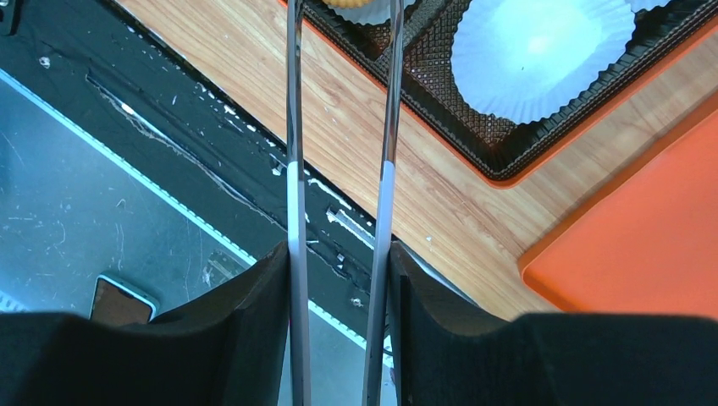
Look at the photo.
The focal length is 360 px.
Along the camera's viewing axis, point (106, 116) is 328 mm out.
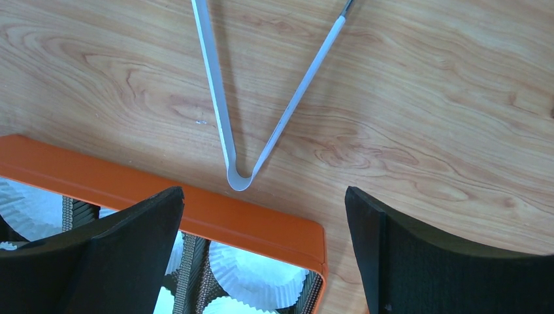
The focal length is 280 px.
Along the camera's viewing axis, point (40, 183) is 206 mm out.
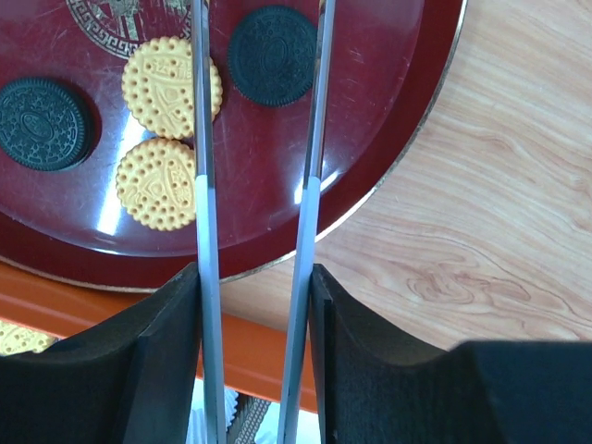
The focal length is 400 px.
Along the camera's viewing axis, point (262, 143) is 212 mm out.
